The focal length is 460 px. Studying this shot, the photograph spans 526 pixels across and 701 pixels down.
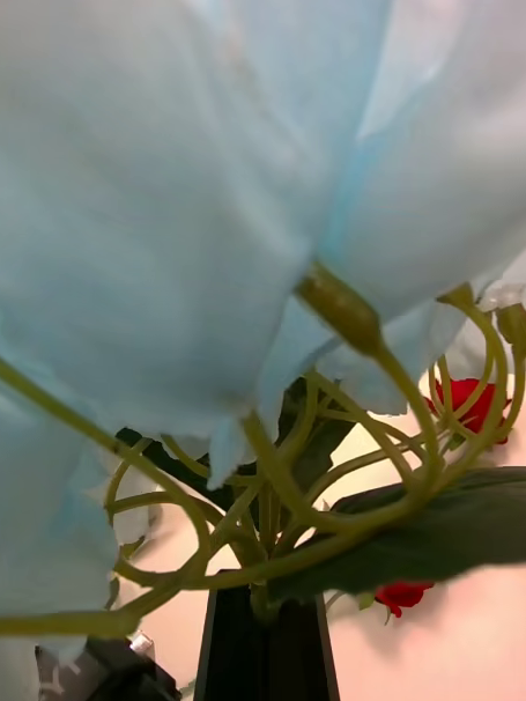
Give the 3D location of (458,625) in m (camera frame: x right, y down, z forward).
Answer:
(0.156, 0.219, 0.358)

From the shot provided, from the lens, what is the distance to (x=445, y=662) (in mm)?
341

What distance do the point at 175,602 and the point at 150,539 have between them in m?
0.104

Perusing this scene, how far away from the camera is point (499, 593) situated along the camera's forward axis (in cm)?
36.5

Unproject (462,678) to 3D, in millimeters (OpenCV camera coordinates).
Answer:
(147, 241, 329)

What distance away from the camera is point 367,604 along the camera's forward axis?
0.388 metres

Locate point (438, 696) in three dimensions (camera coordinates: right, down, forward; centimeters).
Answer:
(12.8, 25.2, 32.6)

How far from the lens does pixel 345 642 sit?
0.380m

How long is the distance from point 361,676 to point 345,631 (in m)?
0.036

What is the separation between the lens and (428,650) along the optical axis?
0.352m

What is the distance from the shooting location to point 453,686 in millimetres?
328

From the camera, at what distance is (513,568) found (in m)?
0.376

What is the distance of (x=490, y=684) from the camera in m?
0.321

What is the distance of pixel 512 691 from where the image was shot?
31.4 centimetres
